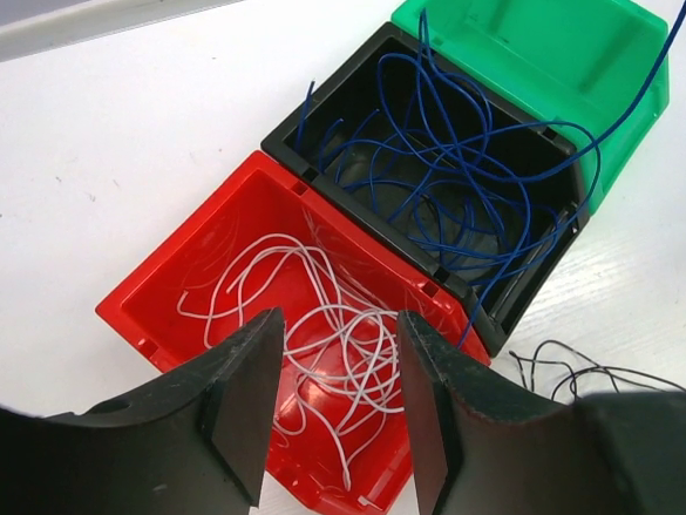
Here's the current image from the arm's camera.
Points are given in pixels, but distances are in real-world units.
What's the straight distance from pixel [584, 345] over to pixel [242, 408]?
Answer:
28.2 centimetres
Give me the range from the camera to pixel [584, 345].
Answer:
30.4 centimetres
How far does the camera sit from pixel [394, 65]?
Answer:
29.6 centimetres
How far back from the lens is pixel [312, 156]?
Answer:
29.7 centimetres
